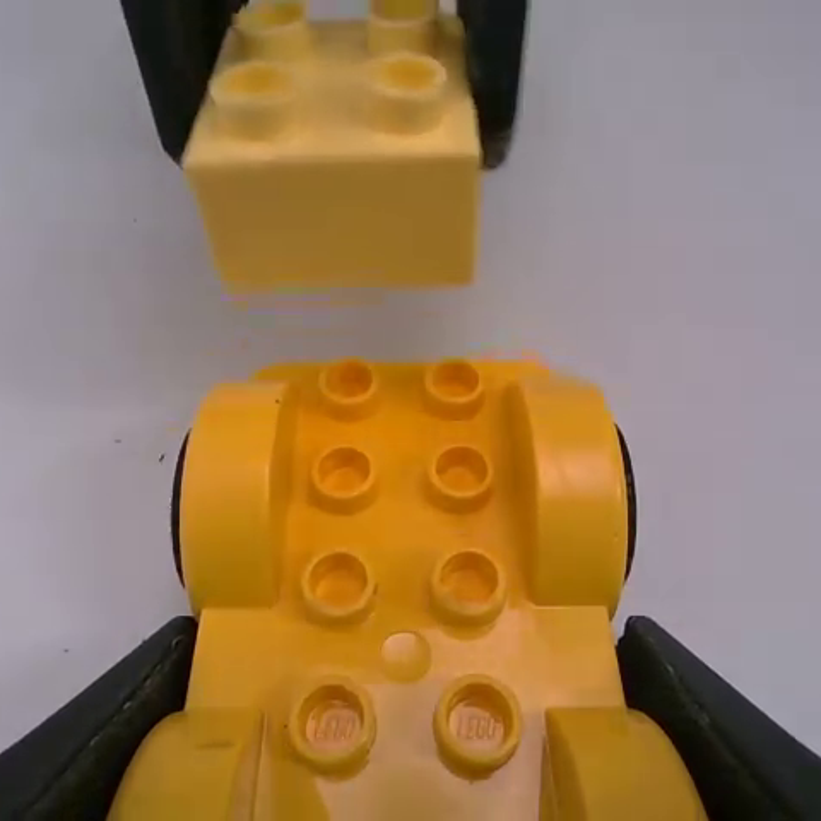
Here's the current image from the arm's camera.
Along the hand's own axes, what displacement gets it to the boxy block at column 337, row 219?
left: 0.007 meters / up: 0.060 meters / forward: 0.007 meters

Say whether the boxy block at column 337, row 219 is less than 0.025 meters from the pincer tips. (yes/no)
no

